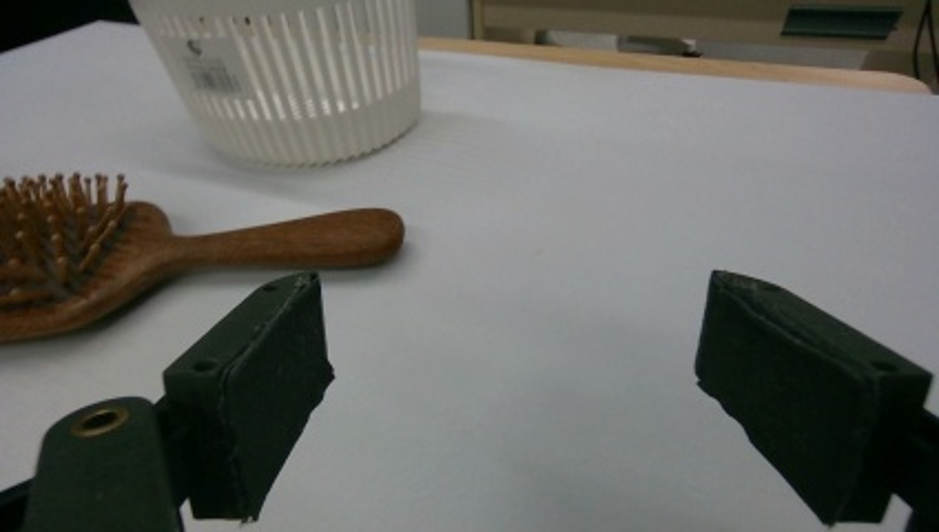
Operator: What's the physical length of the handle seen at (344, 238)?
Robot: I'd guess 9.6 centimetres.
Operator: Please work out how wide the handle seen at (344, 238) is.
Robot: The handle seen at (344, 238): about 2.0 centimetres.
